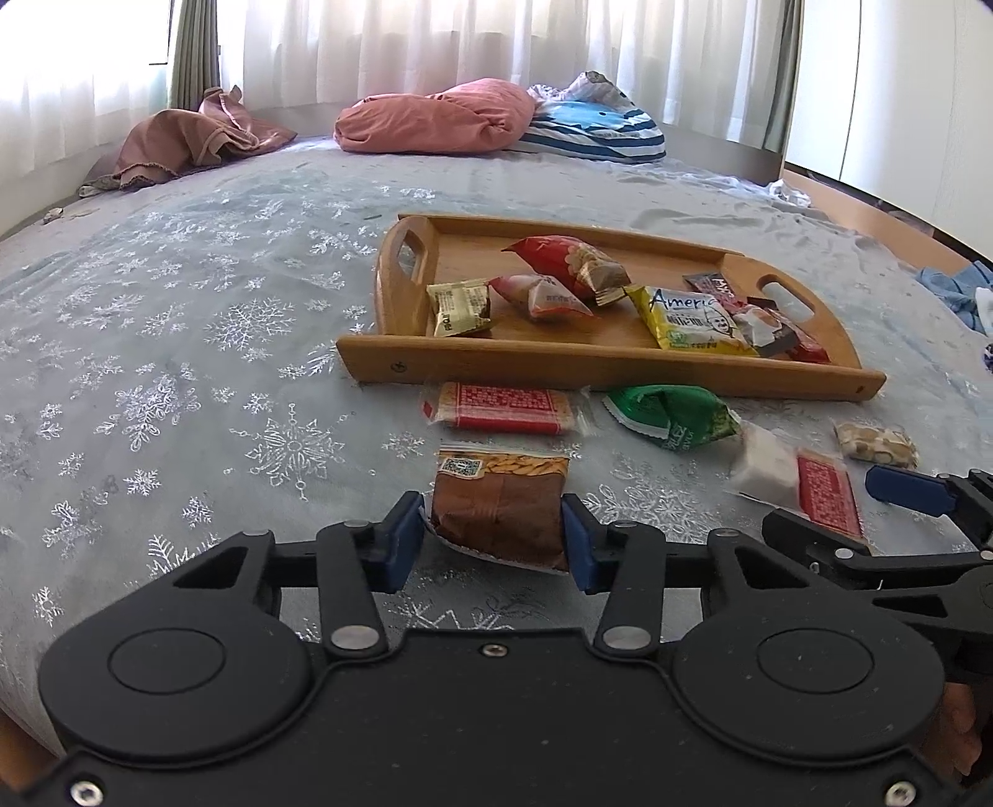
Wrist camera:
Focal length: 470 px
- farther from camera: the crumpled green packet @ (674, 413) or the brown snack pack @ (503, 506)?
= crumpled green packet
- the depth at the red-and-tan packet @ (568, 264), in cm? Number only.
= 31.2
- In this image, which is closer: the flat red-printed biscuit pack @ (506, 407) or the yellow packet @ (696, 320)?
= flat red-printed biscuit pack
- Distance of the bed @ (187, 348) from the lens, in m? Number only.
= 0.242
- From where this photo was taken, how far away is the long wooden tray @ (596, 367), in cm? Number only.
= 23.7
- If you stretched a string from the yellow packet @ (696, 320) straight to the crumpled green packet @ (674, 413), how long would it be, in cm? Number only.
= 11.3
